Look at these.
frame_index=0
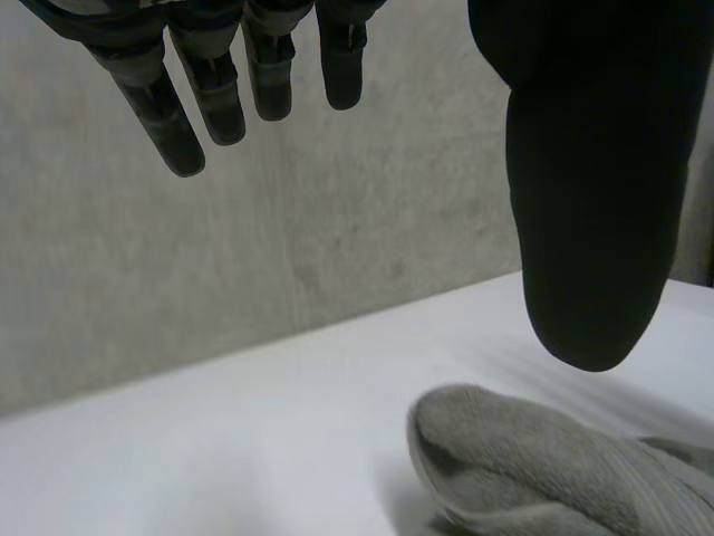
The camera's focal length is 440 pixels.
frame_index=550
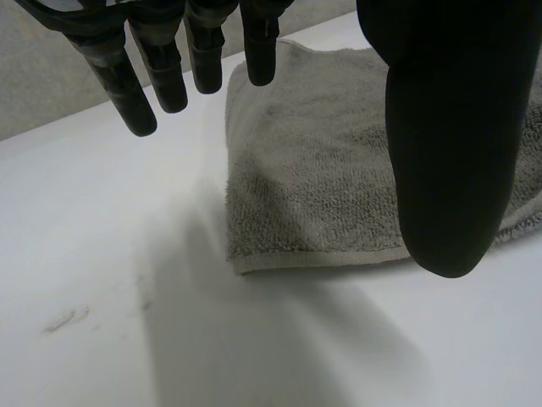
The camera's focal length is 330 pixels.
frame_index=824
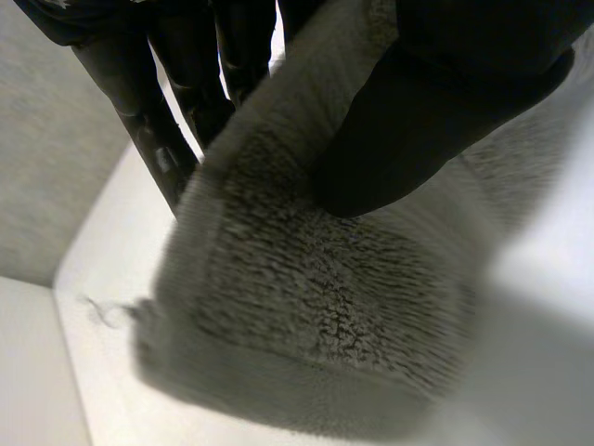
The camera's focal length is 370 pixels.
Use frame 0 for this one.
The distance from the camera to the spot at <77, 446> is 54.2 cm.
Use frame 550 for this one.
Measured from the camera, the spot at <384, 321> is 15.8 cm away.
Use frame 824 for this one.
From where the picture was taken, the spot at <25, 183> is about 61.5 cm away.
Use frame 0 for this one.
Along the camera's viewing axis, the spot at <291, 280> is 76.7 cm out.
